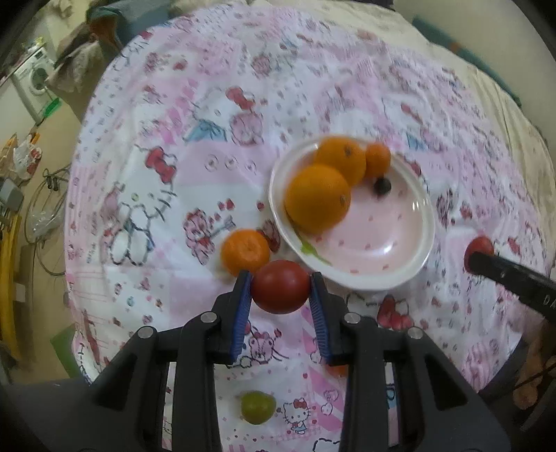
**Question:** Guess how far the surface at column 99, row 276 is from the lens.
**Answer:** 0.155 meters

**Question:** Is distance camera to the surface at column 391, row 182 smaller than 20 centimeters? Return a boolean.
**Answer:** false

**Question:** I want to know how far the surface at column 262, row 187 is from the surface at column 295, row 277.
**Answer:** 0.141 meters

